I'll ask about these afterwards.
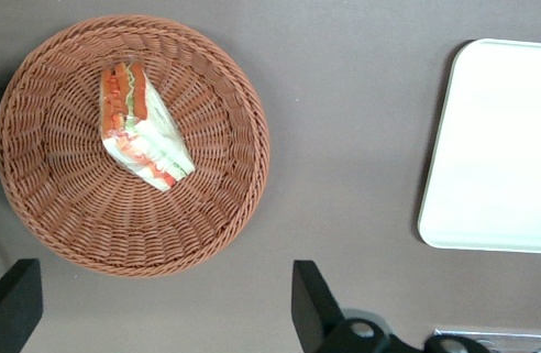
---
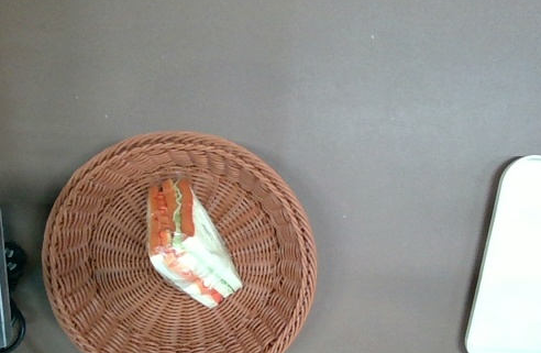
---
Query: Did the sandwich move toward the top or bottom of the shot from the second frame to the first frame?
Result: top
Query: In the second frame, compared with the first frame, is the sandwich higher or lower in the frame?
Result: lower
